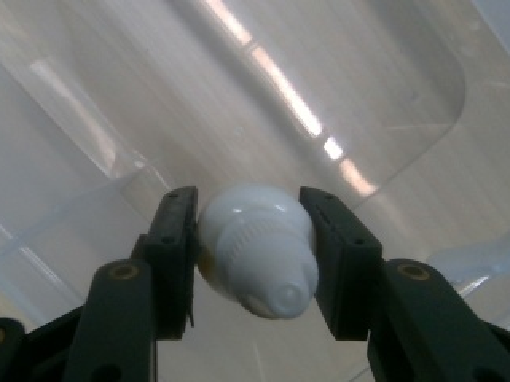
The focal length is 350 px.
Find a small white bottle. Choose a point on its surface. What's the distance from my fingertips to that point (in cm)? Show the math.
Where the fingertips would meet: at (241, 211), depth ~ 11.2 cm
Small white bottle: at (257, 255), depth ~ 7.4 cm
Forward = object depth - fingertip depth = 7.4 - 11.2 = -3.8 cm
Right of the fingertips ~ 0.0 cm
Down from the fingertips ~ 0.7 cm
Straight-line distance = sqrt(forward**2 + right**2 + down**2) = sqrt((-3.8)**2 + 0.0**2 + 0.7**2) = 3.9 cm
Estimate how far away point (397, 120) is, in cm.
17.9
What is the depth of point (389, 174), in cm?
18.5
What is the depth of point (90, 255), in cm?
19.4
